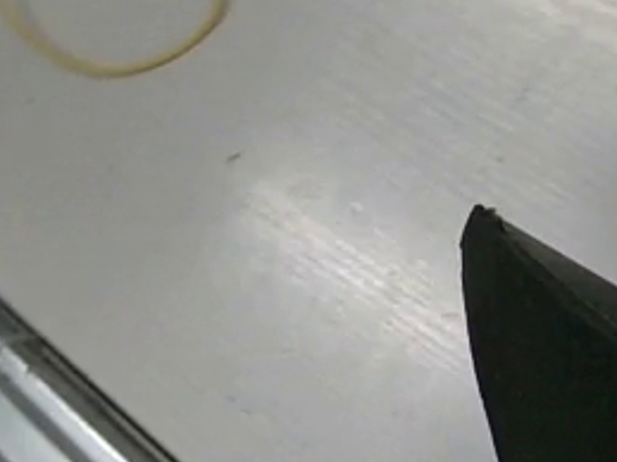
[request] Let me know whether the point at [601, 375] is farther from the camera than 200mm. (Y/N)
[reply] N
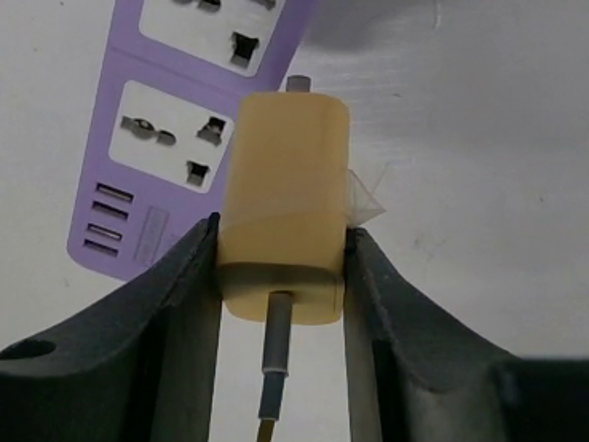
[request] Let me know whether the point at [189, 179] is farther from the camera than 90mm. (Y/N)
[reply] Y
